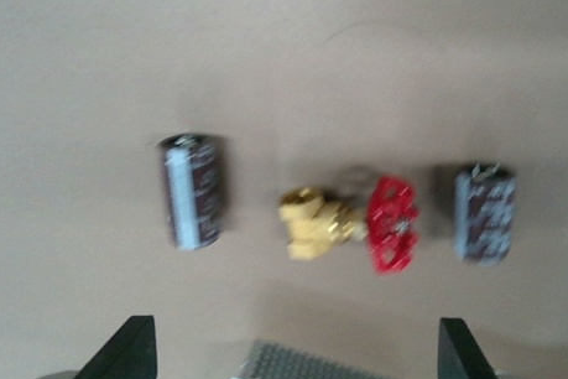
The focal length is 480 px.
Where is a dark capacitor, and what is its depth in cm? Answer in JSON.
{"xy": [191, 191], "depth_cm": 26.2}
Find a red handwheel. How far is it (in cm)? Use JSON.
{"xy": [392, 224], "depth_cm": 23.9}
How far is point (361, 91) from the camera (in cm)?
25.5
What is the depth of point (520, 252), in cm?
27.6
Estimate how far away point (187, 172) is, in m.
0.258
